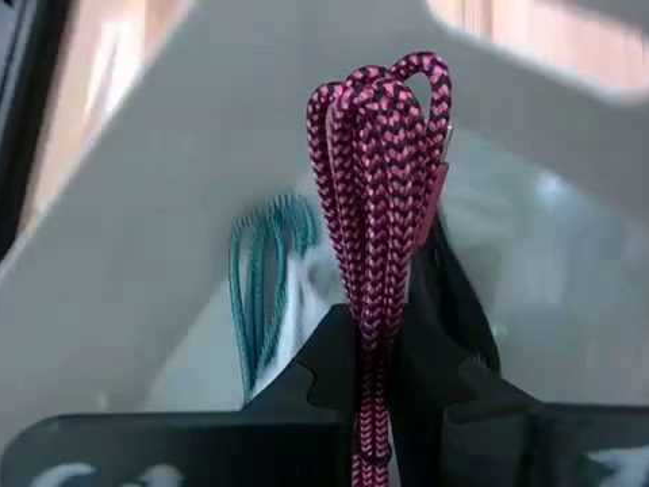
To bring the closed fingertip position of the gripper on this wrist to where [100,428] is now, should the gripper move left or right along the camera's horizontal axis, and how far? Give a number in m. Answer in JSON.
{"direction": "left", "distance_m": 0.028}

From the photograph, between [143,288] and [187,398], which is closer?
[143,288]

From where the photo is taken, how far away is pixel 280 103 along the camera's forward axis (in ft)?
0.536

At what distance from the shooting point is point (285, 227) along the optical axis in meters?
0.171

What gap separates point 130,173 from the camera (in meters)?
0.131

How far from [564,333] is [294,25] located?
0.135 meters

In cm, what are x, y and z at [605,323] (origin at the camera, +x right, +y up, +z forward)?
(8.4, -2.4, 13.0)

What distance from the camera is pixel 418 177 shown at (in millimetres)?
75

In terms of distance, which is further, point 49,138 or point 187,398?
point 49,138

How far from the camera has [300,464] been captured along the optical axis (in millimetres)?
36

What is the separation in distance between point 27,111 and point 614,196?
11.47 inches

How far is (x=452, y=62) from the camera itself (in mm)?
165

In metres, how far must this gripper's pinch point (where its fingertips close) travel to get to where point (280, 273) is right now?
0.062

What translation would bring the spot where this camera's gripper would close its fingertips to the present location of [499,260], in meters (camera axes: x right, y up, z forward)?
(0.048, 0.015, 0.036)

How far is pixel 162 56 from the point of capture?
12.3cm

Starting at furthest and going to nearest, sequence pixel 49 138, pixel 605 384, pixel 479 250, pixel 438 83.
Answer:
pixel 49 138, pixel 479 250, pixel 605 384, pixel 438 83

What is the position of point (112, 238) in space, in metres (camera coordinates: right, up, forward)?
(-0.067, 0.001, 0.137)

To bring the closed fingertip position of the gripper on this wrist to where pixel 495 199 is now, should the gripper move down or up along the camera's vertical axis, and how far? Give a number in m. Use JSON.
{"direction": "up", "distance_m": 0.035}

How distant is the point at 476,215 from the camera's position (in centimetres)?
15.1

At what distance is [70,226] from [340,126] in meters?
0.091

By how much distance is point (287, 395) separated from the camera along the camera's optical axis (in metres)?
0.062

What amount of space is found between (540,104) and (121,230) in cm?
14.6

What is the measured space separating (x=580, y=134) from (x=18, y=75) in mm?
289

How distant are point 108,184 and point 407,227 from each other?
9.4cm

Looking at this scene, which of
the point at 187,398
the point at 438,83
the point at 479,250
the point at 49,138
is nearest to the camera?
the point at 438,83

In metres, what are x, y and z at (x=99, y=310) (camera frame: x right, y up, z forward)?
(-0.075, -0.022, 0.145)

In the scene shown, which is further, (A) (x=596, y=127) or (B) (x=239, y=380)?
(B) (x=239, y=380)
